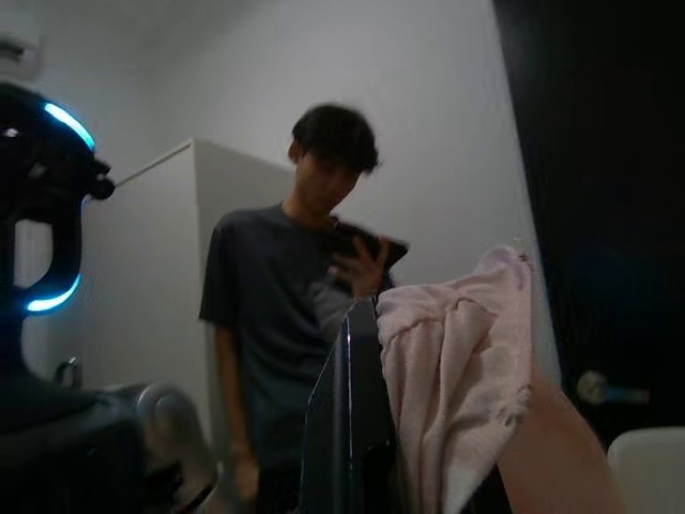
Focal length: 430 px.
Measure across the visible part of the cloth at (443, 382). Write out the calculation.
Physical size ≈ 2.3 cm
Edges: (387, 387), (530, 375)
Size in the image = √((530 − 387)² + (387 − 375)²) = 144 px
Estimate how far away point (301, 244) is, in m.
0.964
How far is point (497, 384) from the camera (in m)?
0.071
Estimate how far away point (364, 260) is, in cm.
87.4
